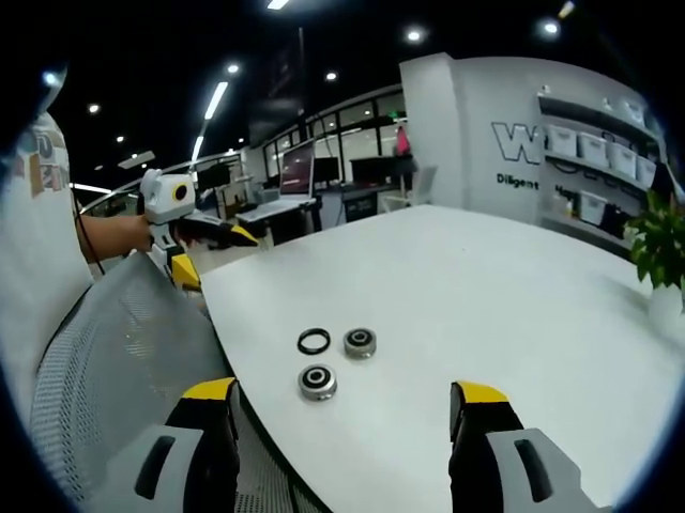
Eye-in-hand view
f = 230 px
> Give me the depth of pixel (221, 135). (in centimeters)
I'd say 346.1 centimeters.
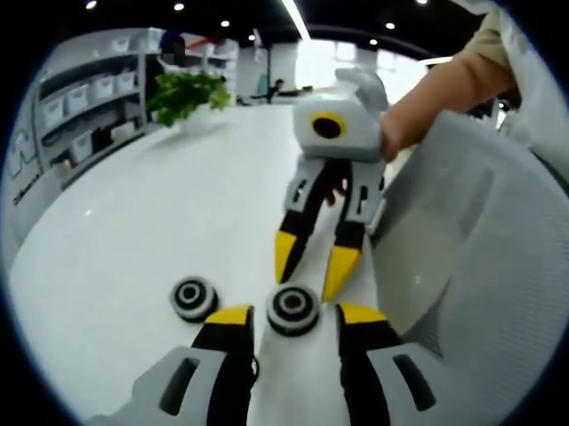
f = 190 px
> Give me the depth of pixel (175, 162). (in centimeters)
I'd say 41.8 centimeters.
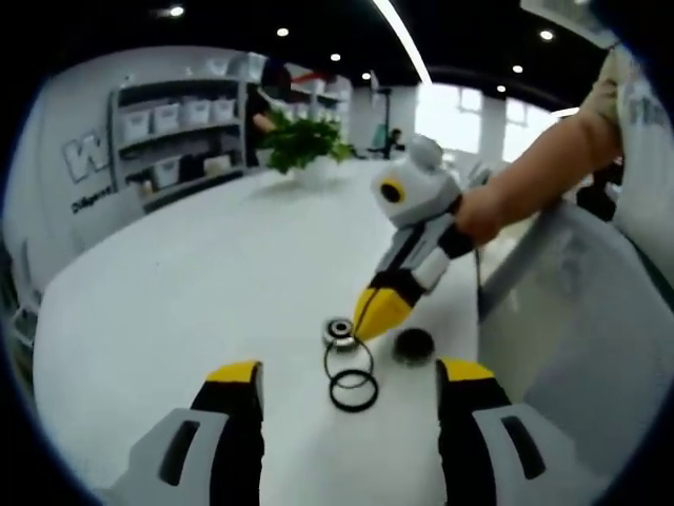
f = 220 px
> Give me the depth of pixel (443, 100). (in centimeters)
I'd say 358.1 centimeters.
